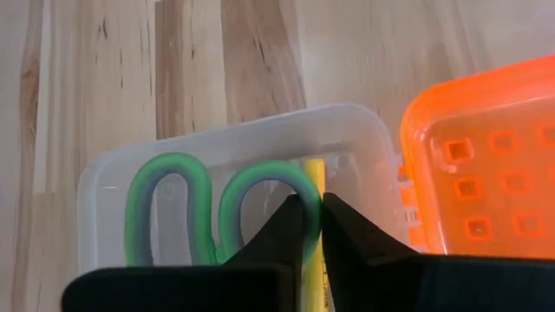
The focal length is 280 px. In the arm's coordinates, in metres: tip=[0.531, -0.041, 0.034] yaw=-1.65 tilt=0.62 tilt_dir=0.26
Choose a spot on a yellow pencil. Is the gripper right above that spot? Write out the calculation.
Yellow pencil: at (318, 169)
Going straight down, the gripper lands at: (317, 206)
Gap right in the image ≈ 0.003 m
Gap up in the image ≈ 0.015 m
Image right, in the arm's axes = (cos(yaw), sin(yaw)) = (cos(-1.65), sin(-1.65)) = (-0.079, -0.997)
Image up, in the arm's axes = (-sin(yaw), cos(yaw)) = (0.997, -0.079)
Move = gap right × image right + gap up × image up = 0.003 × (-0.079, -0.997) + 0.015 × (0.997, -0.079) = (0.015, -0.004) m
New position = tip + move = (0.531, -0.041) + (0.015, -0.004) = (0.546, -0.045) m
Distance to move = √(0.015² + (-0.004)²) = 0.016 m
Lined up (within 0.02 m)? 0.016 < 0.02, so yes
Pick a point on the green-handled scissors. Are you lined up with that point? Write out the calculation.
Green-handled scissors: at (201, 208)
Going straight down, the gripper lands at: (317, 206)
Gap right in the image ≈ -0.043 m
Gap up in the image ≈ -0.002 m
Image right, in the arm's axes = (cos(yaw), sin(yaw)) = (cos(-1.65), sin(-1.65)) = (-0.079, -0.997)
Image up, in the arm's axes = (-sin(yaw), cos(yaw)) = (0.997, -0.079)
Move = gap right × image right + gap up × image up = -0.043 × (-0.079, -0.997) + (-0.002) × (0.997, -0.079) = (0.001, 0.043) m
New position = tip + move = (0.531, -0.041) + (0.001, 0.043) = (0.532, 0.002) m
Distance to move = √(0.001² + 0.043²) = 0.043 m
Lined up (within 0.02 m)? 0.043 ≥ 0.02, so no
